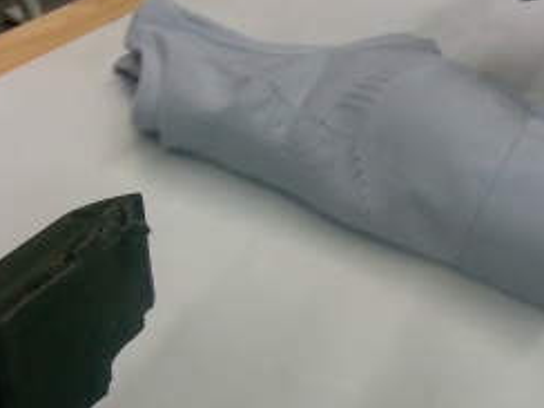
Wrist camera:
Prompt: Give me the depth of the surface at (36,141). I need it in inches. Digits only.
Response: 12.9

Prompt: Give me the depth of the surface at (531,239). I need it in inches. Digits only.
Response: 7.8

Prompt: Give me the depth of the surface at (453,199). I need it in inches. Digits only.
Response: 8.4

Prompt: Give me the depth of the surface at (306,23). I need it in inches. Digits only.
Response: 16.8

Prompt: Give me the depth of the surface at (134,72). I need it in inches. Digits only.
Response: 13.7

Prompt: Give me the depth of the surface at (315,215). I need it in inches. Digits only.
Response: 10.5

